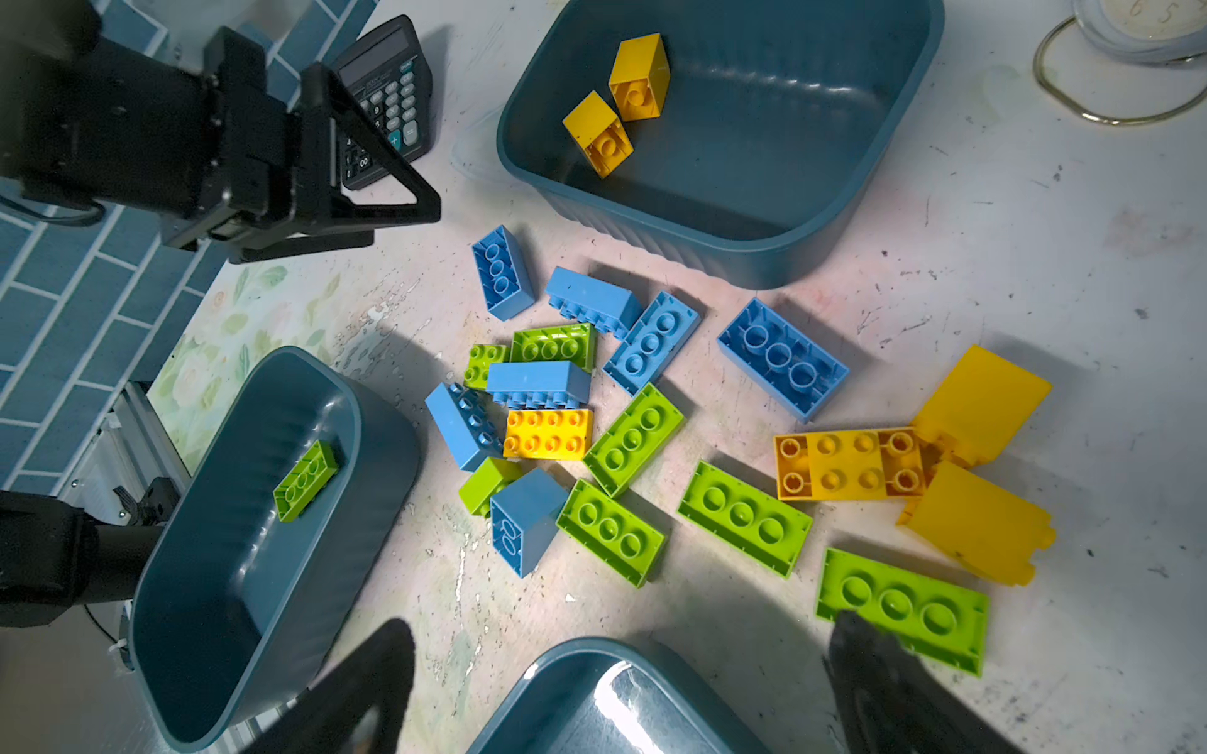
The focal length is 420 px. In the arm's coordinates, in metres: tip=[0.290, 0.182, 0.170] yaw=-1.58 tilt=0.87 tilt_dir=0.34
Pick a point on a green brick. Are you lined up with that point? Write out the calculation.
Green brick: at (936, 614)
Spot straight below the gripper: (719, 585)
Offset right in the picture ~ 0.096 m
Offset up in the picture ~ -0.008 m
Picture right, in the arm's axes = (cos(yaw), sin(yaw)) = (cos(-1.58), sin(-1.58)) = (-0.009, -1.000)
Picture up, in the arm's axes = (-sin(yaw), cos(yaw)) = (1.000, -0.009)
Move = offset right * picture right + offset up * picture up = 0.096 * (-0.009, -1.000) + (-0.008) * (1.000, -0.009) = (-0.009, -0.096) m
New position = tip + move = (0.290, 0.182) + (-0.009, -0.096) = (0.281, 0.086) m
Distance to move = sqrt((-0.009)**2 + (-0.096)**2) = 0.096 m
Lined up (within 0.02 m)? 0.096 >= 0.02, so no
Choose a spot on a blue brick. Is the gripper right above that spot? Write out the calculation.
Blue brick: at (781, 359)
Spot straight below the gripper: (719, 585)
Offset right in the picture ~ 0.047 m
Offset up in the picture ~ 0.111 m
Picture right, in the arm's axes = (cos(yaw), sin(yaw)) = (cos(-1.58), sin(-1.58)) = (-0.009, -1.000)
Picture up, in the arm's axes = (-sin(yaw), cos(yaw)) = (1.000, -0.009)
Move = offset right * picture right + offset up * picture up = 0.047 * (-0.009, -1.000) + 0.111 * (1.000, -0.009) = (0.111, -0.048) m
New position = tip + move = (0.290, 0.182) + (0.111, -0.048) = (0.401, 0.134) m
Distance to move = sqrt(0.111**2 + (-0.048)**2) = 0.121 m
Lined up (within 0.02 m)? 0.121 >= 0.02, so no
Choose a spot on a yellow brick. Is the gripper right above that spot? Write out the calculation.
Yellow brick: at (551, 435)
Spot straight below the gripper: (719, 585)
Offset right in the picture ~ -0.102 m
Offset up in the picture ~ 0.086 m
Picture right, in the arm's axes = (cos(yaw), sin(yaw)) = (cos(-1.58), sin(-1.58)) = (-0.009, -1.000)
Picture up, in the arm's axes = (-sin(yaw), cos(yaw)) = (1.000, -0.009)
Move = offset right * picture right + offset up * picture up = -0.102 * (-0.009, -1.000) + 0.086 * (1.000, -0.009) = (0.087, 0.101) m
New position = tip + move = (0.290, 0.182) + (0.087, 0.101) = (0.377, 0.283) m
Distance to move = sqrt(0.087**2 + 0.101**2) = 0.133 m
Lined up (within 0.02 m)? 0.133 >= 0.02, so no
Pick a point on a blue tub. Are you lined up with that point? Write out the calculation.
Blue tub: at (735, 192)
Spot straight below the gripper: (719, 585)
Offset right in the picture ~ 0.034 m
Offset up in the picture ~ 0.232 m
Picture right, in the arm's axes = (cos(yaw), sin(yaw)) = (cos(-1.58), sin(-1.58)) = (-0.009, -1.000)
Picture up, in the arm's axes = (-sin(yaw), cos(yaw)) = (1.000, -0.009)
Move = offset right * picture right + offset up * picture up = 0.034 * (-0.009, -1.000) + 0.232 * (1.000, -0.009) = (0.232, -0.036) m
New position = tip + move = (0.290, 0.182) + (0.232, -0.036) = (0.522, 0.146) m
Distance to move = sqrt(0.232**2 + (-0.036)**2) = 0.235 m
Lined up (within 0.02 m)? 0.235 >= 0.02, so no
